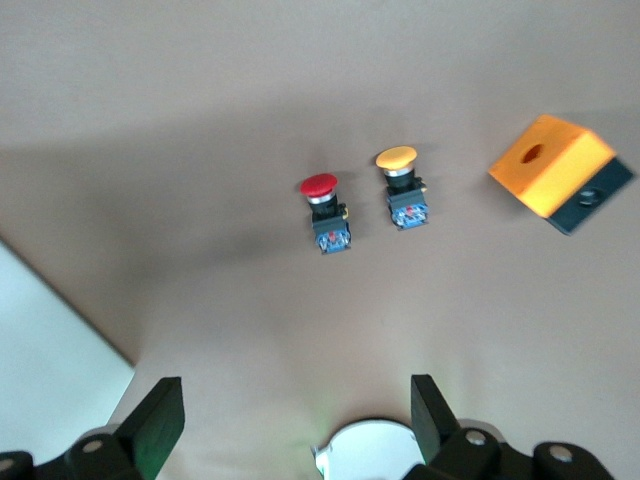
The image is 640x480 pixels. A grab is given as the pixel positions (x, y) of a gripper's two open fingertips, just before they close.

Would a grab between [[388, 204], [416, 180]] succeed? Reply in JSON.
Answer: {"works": false, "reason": "too_narrow"}

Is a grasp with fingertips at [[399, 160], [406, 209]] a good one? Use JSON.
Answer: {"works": false, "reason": "too_narrow"}

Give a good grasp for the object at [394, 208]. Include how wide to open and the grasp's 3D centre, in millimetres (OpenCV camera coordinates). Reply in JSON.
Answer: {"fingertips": [[374, 194], [432, 176]], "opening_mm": 60, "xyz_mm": [82, -56, 390]}

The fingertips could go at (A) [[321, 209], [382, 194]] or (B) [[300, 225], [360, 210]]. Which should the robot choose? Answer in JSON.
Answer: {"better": "B", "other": "finger_hits_object"}

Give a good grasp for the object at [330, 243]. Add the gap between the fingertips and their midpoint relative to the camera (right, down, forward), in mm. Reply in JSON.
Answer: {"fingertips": [[302, 216], [355, 204]], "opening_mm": 57, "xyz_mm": [6, -32, 406]}

